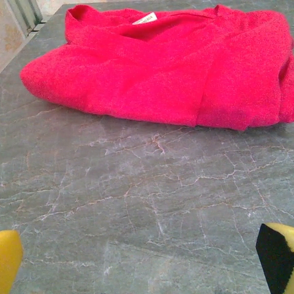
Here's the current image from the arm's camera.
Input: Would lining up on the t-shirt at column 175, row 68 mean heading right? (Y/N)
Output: Y
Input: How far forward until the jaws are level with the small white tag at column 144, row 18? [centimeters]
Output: Roughly 20.4 centimeters
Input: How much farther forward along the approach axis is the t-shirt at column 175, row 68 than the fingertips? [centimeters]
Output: Roughly 13.9 centimeters
